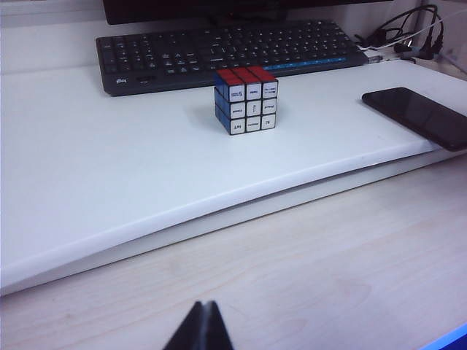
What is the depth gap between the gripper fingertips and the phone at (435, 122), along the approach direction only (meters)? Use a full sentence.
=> The approach-axis offset between the TCP and the phone at (435, 122) is 0.304 m.
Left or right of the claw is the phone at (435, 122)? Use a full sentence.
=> The phone at (435, 122) is positioned to the gripper's right.
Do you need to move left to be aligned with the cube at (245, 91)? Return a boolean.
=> false
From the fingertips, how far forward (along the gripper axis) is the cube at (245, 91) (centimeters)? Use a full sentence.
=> Depth-wise, along the approach, the cube at (245, 91) lies in front of the fingers by 29.0 cm.
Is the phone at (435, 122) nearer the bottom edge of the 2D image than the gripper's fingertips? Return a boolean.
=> False.
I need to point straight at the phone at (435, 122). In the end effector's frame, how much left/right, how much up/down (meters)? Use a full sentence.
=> The in-plane displacement from the gripper axis to the phone at (435, 122) amounts to 0.232 m to the right and 0.053 m down.
